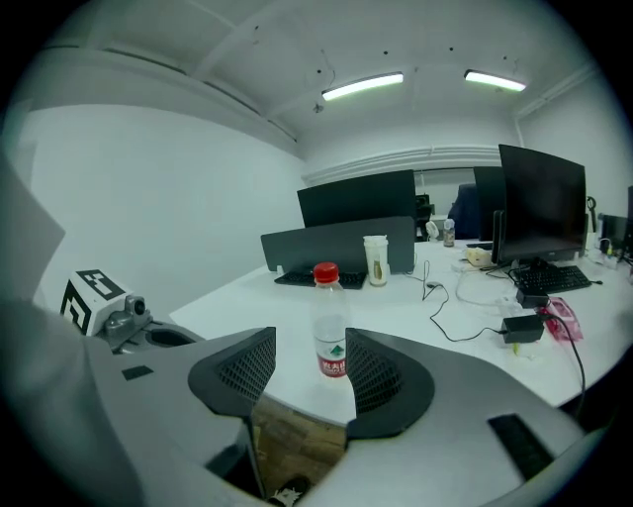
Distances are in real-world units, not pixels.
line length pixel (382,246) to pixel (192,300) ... 158.9 cm
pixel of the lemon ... no lemon in this image
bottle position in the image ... (331,322)
